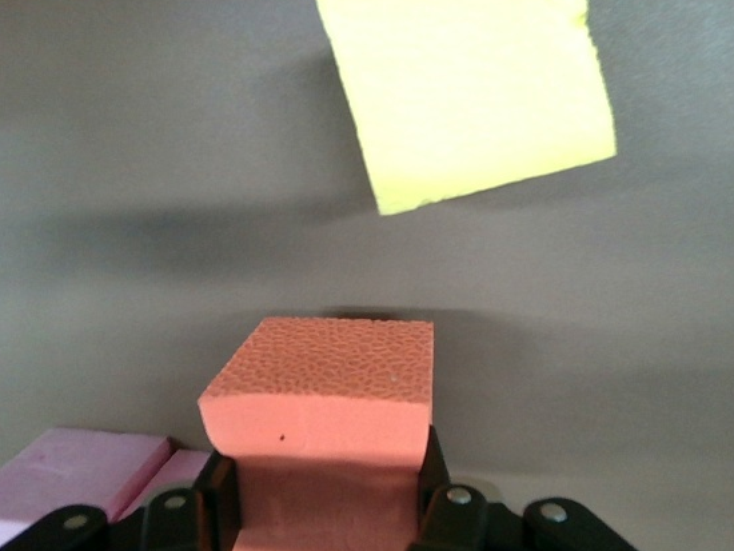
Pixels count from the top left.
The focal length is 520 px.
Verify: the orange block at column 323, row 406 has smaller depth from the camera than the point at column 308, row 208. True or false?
True
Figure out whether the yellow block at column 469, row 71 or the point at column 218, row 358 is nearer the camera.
The yellow block at column 469, row 71
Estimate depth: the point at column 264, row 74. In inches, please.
Roughly 7 inches
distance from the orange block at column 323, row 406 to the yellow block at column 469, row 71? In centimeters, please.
Roughly 9 centimeters
